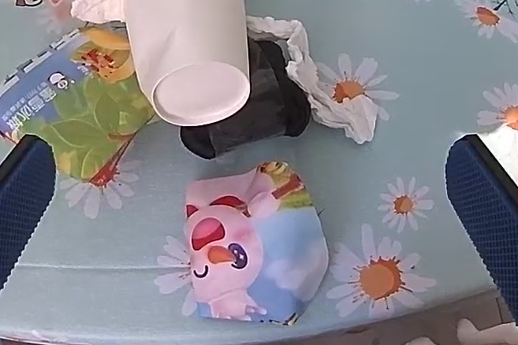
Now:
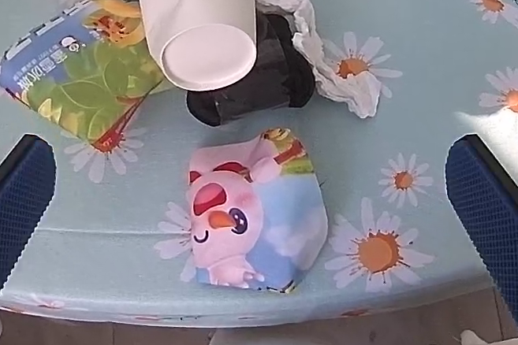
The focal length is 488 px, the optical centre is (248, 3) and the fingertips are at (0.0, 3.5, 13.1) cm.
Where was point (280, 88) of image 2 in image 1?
[275, 118]
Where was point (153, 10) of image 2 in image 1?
[142, 44]
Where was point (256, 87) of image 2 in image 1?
[251, 118]
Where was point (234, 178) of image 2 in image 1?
[232, 213]
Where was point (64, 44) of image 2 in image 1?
[52, 81]
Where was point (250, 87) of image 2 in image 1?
[244, 119]
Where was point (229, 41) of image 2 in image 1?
[222, 78]
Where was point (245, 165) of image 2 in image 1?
[242, 199]
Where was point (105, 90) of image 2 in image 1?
[96, 128]
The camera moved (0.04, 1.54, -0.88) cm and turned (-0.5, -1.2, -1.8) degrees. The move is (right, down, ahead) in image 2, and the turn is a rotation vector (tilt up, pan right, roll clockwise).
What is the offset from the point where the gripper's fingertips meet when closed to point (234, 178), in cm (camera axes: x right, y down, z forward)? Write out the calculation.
Same point in image 1: (232, 213)
Lens distortion: too large to triangulate
Depth by eye ~ 26.6 cm
Right of the camera ~ -0.8 cm
Down from the camera ~ 10.1 cm
From the fingertips = (right, down, depth) - fingertips = (-0.8, 10.1, 26.6) - (0.0, 3.5, 13.1) = (-0.8, 6.6, 13.5) cm
Between the fingers? no
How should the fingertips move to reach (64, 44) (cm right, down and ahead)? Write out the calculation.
Same point in image 1: (52, 81)
Lens distortion: too large to triangulate
Depth by eye ~ 28.7 cm
Right of the camera ~ -11.4 cm
Down from the camera ~ 2.6 cm
From the fingertips = (right, down, depth) - fingertips = (-11.4, 2.6, 28.7) - (0.0, 3.5, 13.1) = (-11.4, -0.9, 15.6) cm
Between the fingers? no
